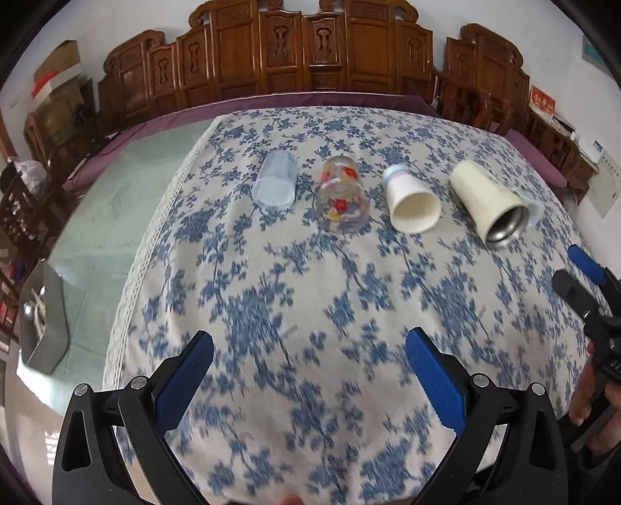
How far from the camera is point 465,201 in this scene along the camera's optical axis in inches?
11.82

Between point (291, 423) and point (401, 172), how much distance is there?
1.059 ft

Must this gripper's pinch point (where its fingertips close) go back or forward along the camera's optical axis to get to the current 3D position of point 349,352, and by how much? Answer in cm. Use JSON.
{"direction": "forward", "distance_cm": 9.0}

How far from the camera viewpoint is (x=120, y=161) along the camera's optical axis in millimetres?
508

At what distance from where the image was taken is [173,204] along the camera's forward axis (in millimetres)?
350

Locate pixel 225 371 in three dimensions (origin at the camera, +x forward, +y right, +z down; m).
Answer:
(0.209, -0.084, 0.106)

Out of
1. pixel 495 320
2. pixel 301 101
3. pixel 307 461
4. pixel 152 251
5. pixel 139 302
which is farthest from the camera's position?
pixel 301 101

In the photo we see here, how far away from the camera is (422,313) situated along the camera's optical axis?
23.8 cm

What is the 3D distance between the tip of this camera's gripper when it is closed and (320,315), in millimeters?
114

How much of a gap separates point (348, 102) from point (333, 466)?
1.142m

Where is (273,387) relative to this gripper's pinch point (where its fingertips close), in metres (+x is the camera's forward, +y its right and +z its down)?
(0.071, -0.035, 0.081)

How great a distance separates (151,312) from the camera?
24.4 centimetres

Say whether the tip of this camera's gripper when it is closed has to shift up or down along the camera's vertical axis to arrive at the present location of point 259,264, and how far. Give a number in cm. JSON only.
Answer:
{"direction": "up", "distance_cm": 3.4}

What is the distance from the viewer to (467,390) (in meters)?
0.063

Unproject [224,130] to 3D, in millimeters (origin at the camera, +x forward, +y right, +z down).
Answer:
(498, -211, -331)

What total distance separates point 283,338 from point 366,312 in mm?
91

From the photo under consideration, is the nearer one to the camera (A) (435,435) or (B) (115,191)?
(A) (435,435)

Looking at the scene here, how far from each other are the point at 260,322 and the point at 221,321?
44mm

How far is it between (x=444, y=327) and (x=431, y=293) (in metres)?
0.043

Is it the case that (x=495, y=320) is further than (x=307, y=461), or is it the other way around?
(x=495, y=320)

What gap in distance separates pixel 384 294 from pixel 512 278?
21.6 cm

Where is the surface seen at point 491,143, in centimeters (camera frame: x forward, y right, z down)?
(50.6, 56.3, -37.2)

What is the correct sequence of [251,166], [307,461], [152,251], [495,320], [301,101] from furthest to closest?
[301,101] → [251,166] → [152,251] → [495,320] → [307,461]

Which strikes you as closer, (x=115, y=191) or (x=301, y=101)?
(x=115, y=191)

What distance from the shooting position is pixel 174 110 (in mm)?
1018

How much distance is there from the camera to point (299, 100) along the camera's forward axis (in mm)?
899

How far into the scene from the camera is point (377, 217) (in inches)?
12.51
